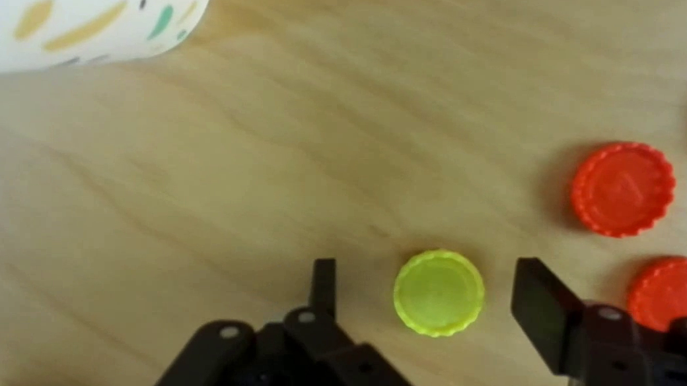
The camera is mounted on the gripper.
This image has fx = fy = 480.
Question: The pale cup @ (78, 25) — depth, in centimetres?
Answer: 8.6

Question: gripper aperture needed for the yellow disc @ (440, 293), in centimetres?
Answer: 3.2

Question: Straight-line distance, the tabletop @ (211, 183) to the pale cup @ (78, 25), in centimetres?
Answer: 8.6

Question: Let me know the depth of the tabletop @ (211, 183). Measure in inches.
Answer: 6.7

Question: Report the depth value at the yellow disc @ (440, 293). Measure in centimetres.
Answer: 17.2

